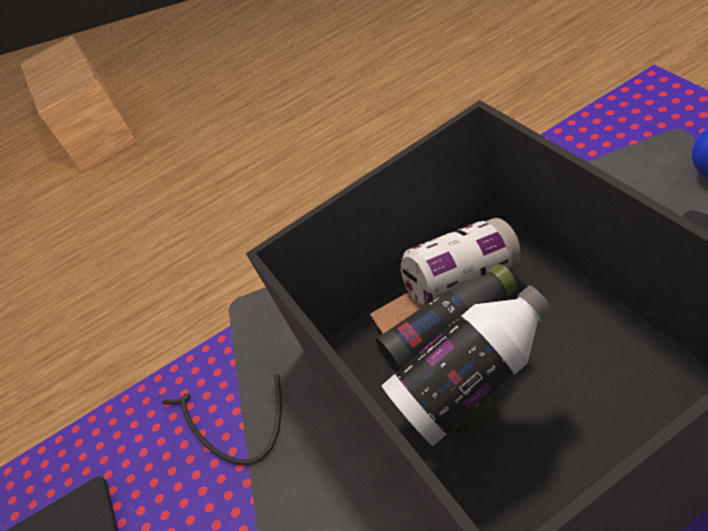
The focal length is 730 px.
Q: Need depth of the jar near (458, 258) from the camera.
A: 74.5 centimetres
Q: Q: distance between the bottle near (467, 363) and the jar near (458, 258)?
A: 17.0 centimetres
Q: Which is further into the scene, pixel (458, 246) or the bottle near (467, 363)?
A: pixel (458, 246)
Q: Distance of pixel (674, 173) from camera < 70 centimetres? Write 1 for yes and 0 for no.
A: 0
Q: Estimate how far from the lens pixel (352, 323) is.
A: 85.5 centimetres
